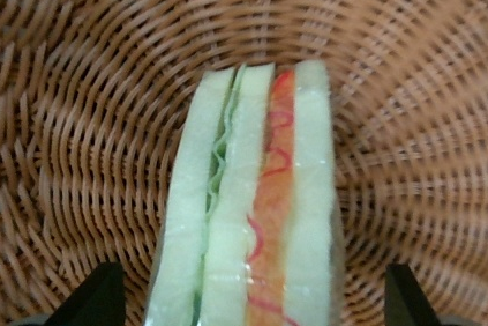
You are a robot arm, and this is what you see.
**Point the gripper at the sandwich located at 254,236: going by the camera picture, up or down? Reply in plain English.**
Up from the camera's view.

